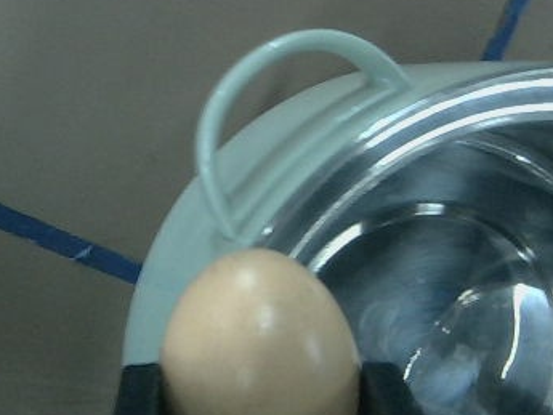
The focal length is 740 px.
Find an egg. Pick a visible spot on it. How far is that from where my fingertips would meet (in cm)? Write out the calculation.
Where the fingertips would meet: pixel (258, 411), depth ≈ 16.0 cm
Egg: pixel (262, 375), depth ≈ 14.3 cm
Forward = object depth − fingertip depth = 14.3 − 16.0 = -1.7 cm
Right of the fingertips ≈ -0.1 cm
Down from the fingertips ≈ -1.3 cm
Distance = √(forward² + right² + down²) = √((-1.7)² + (-0.1)² + (-1.3)²) = 2.1 cm
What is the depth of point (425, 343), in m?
0.313
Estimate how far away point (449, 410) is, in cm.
31.4
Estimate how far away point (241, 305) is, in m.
0.150
